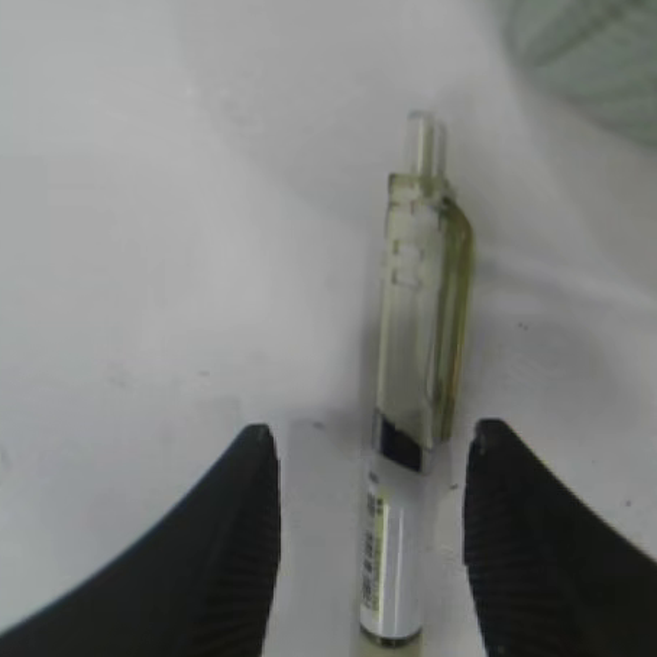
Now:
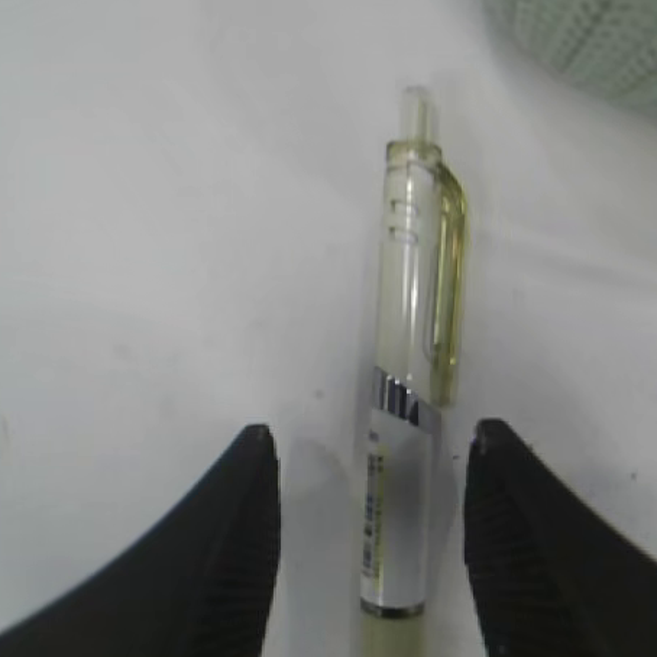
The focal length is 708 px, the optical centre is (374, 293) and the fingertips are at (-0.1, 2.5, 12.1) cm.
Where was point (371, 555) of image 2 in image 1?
[371, 590]
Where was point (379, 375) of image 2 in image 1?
[380, 419]
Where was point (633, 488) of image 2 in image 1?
[627, 514]
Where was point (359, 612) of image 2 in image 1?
[360, 636]
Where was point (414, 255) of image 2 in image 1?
[417, 299]
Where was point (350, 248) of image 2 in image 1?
[351, 276]
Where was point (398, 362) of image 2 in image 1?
[399, 408]
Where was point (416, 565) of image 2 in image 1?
[413, 598]
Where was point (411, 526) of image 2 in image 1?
[409, 562]
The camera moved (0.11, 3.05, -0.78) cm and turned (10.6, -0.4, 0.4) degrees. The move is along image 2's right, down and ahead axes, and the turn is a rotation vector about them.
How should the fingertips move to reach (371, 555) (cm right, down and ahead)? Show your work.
Same point in image 1: (371, 590)
Lens distortion: small
Corrected for the turn = (371, 590) rotated by (-10.6, 0.4, -0.4) degrees = (379, 759)
Shift in y = 759 - 555 = 204 px
Pixels from centre = 759 - 293 = 466 px
Depth = (focal length · move down - pixels from centre · move ahead) / shift = (708 · 3.05 - 466 · (-0.78)) / 204 = (2159.4 - (-363.48)) / 204 = 2522.88 / 204 = 12.4 cm
Right of the camera = (x - centre x) · depth / focal length = (371 - 374) · 12.4 / 708 = -0.1 cm
Down from the camera = (y - centre y) · depth / focal length = (555 - 293) · 12.4 / 708 = 4.6 cm
Offset = (right, down, depth) - fingertips = (-0.1, 4.6, 12.4) - (-0.1, 2.5, 12.1) = (0.0, 2.1, 0.3) cm
Between the fingers? no
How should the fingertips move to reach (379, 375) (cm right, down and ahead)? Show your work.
Same point in image 1: (380, 419)
Lens distortion: small
Corrected for the turn = (380, 419) rotated by (-10.6, 0.4, -0.4) degrees = (387, 560)
Shift in y = 560 - 375 = 185 px
Pixels from centre = 560 - 293 = 267 px
Depth = (focal length · move down - pixels from centre · move ahead) / shift = (708 · 3.05 - 267 · (-0.78)) / 185 = (2159.4 - (-208.26)) / 185 = 2367.66 / 185 = 12.8 cm
Right of the camera = (x - centre x) · depth / focal length = (379 - 374) · 12.8 / 708 = 0.1 cm
Down from the camera = (y - centre y) · depth / focal length = (375 - 293) · 12.8 / 708 = 1.5 cm
Offset = (right, down, depth) - fingertips = (0.1, 1.5, 12.8) - (-0.1, 2.5, 12.1) = (0.2, -1.0, 0.7) cm
Between the fingers? maybe
